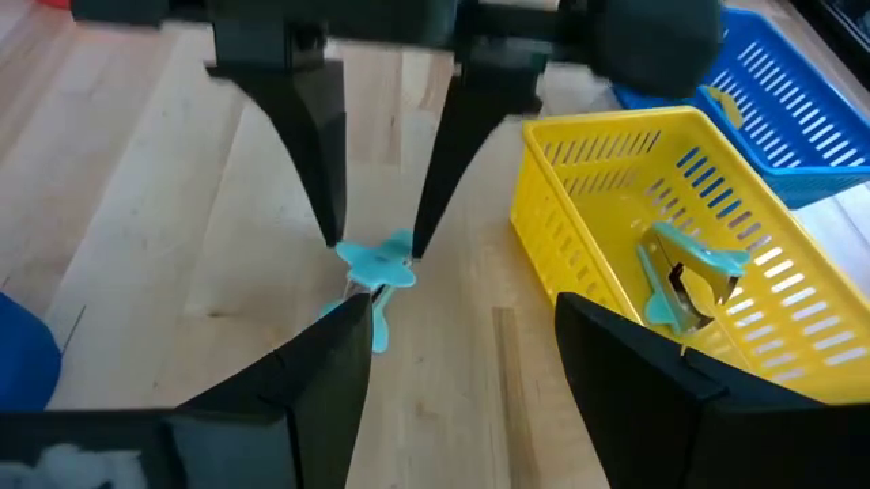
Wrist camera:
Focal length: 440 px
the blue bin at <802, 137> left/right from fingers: 9.1 inches right
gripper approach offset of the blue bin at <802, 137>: 7.8 inches
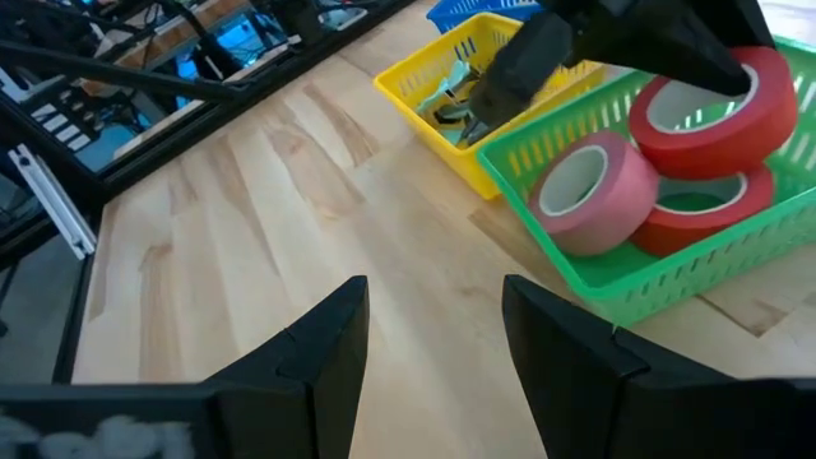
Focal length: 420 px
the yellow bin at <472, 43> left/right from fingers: 1.8 inches right
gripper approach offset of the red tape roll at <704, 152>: 3.4 inches
